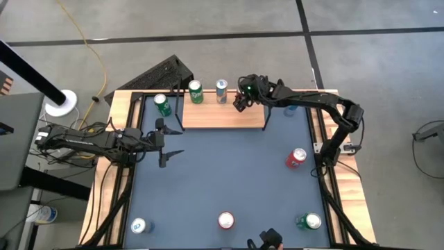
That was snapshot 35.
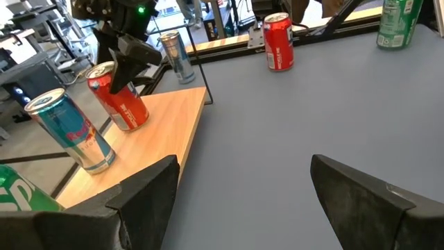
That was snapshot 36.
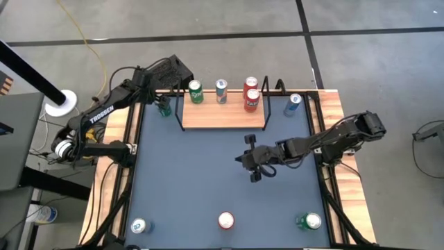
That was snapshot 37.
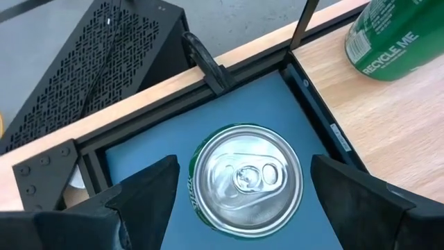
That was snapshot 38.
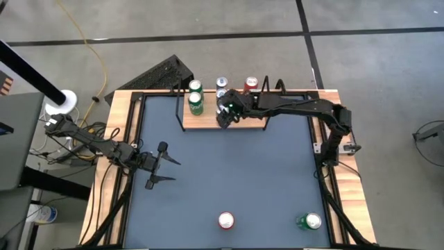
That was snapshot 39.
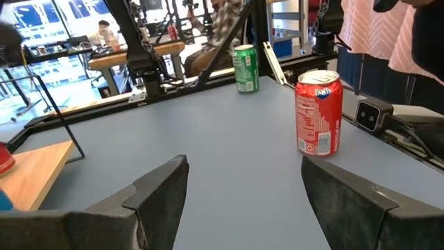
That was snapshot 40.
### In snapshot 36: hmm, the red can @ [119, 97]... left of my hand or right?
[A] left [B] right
[A] left

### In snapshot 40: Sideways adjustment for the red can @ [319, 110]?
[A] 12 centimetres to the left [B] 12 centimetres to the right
[B] 12 centimetres to the right

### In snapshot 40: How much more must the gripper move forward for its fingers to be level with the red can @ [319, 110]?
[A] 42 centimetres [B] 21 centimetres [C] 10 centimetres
[B] 21 centimetres

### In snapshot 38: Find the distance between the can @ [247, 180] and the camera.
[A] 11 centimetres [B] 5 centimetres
[A] 11 centimetres

